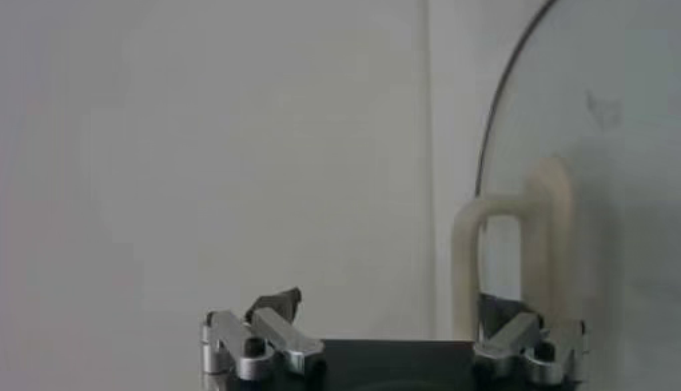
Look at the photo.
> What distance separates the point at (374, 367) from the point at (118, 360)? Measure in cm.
39.8
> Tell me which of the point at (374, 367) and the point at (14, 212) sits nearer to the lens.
point at (374, 367)
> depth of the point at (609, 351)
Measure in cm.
18.3
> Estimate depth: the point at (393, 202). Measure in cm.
45.7
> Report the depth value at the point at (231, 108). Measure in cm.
44.8
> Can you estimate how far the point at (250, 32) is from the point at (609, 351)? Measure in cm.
40.7
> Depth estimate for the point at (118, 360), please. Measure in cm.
45.6
